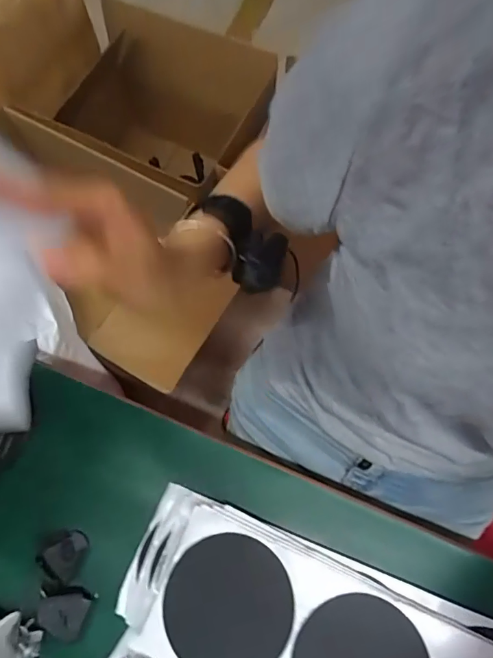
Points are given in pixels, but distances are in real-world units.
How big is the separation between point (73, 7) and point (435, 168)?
1085mm

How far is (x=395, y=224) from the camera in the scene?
23.1cm

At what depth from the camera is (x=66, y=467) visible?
0.383 m

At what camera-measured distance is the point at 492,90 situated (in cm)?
18.5

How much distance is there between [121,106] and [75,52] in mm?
143

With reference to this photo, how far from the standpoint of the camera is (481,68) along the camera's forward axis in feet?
0.602

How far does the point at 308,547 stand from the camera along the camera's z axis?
33.1 centimetres

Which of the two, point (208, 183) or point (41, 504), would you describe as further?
point (208, 183)

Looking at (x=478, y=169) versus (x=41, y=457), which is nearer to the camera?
(x=478, y=169)

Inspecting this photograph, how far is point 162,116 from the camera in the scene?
1127 mm

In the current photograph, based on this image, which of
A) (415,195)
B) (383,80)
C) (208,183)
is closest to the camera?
(383,80)

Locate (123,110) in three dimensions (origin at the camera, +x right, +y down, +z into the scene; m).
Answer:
(-0.306, -0.540, 1.091)

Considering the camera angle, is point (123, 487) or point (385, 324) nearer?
point (385, 324)

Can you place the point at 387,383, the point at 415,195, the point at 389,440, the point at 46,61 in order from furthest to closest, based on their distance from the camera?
1. the point at 46,61
2. the point at 389,440
3. the point at 387,383
4. the point at 415,195

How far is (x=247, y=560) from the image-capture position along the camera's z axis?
320 mm

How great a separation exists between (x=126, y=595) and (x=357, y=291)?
0.975 feet

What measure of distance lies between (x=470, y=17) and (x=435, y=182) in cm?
6.3

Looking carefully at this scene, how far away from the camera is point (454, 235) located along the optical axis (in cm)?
21.9

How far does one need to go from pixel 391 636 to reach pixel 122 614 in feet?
0.672

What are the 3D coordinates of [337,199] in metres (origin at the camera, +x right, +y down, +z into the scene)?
(0.051, -0.072, 0.248)

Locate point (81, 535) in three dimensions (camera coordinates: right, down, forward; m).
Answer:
(-0.141, 0.176, 0.360)

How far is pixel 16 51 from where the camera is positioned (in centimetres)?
95.2

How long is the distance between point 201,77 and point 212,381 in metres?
0.723
